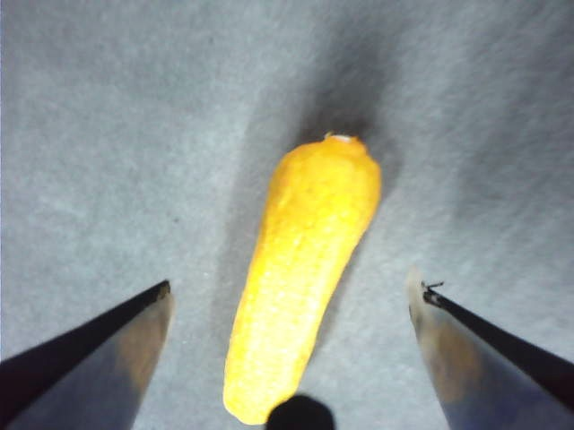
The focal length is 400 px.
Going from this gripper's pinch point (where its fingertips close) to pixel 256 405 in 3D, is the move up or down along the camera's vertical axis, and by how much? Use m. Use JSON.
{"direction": "down", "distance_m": 0.055}

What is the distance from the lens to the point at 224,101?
0.178m

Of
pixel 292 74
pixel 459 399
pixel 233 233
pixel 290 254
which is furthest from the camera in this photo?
pixel 233 233

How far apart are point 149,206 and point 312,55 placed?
0.337 ft

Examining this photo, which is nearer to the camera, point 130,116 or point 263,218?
point 263,218

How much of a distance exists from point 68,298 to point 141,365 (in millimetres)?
132

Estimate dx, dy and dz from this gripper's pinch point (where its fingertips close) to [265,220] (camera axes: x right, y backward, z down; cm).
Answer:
(-1.1, -2.4, -2.3)

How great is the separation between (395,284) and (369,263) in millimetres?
16

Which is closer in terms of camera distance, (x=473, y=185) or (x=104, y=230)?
(x=473, y=185)

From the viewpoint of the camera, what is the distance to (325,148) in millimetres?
148

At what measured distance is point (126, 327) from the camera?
0.098 metres

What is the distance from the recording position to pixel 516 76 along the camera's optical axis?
0.161m

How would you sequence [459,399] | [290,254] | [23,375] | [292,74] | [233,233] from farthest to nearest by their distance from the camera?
[233,233] → [292,74] → [290,254] → [459,399] → [23,375]

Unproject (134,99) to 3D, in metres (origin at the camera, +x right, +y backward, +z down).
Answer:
(-0.072, -0.183, -0.052)

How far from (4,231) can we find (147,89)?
110 millimetres

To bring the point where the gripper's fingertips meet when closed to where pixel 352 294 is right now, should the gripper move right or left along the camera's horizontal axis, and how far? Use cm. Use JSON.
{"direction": "right", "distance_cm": 2.8}

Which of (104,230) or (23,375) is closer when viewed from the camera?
(23,375)

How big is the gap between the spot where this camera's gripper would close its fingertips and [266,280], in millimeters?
26

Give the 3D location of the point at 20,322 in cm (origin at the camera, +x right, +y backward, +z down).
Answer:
(-14.9, -22.1, 5.9)

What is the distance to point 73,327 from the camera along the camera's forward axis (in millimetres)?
217

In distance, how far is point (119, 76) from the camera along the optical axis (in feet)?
0.597

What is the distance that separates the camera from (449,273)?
0.600ft

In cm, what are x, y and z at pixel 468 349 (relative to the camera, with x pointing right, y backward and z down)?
(4.2, -9.9, 3.3)

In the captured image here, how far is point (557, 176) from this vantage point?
16.7 centimetres

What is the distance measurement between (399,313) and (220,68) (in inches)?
5.43

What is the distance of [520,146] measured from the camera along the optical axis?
16.7cm

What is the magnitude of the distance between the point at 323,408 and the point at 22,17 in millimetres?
235
